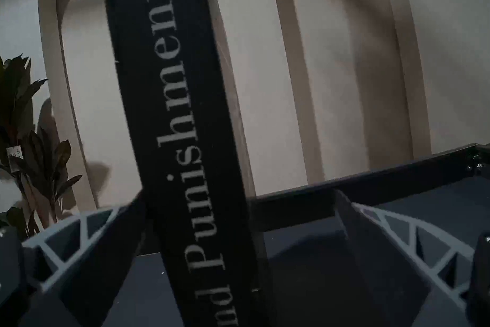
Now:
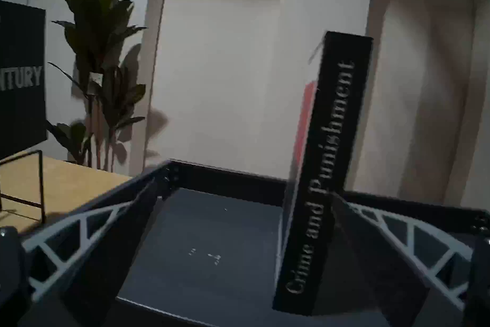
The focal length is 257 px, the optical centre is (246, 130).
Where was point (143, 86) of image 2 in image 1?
[66, 142]
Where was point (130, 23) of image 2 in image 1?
[32, 81]
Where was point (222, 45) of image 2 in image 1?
hidden
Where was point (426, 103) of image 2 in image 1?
[361, 56]
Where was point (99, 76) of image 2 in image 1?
[18, 149]
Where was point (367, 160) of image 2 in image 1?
[326, 132]
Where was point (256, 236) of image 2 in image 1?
hidden
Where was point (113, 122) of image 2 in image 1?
[49, 192]
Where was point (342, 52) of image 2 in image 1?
out of view
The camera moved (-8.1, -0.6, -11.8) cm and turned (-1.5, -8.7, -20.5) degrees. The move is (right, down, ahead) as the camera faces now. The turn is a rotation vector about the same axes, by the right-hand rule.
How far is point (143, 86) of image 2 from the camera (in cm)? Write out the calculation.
Match in image 1: (66, 142)
Lens distortion: too large to triangulate
Estimated depth ≈ 147.2 cm
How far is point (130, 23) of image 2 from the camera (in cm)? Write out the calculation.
Match in image 1: (32, 81)
Lens distortion: too large to triangulate
Estimated depth ≈ 152.1 cm
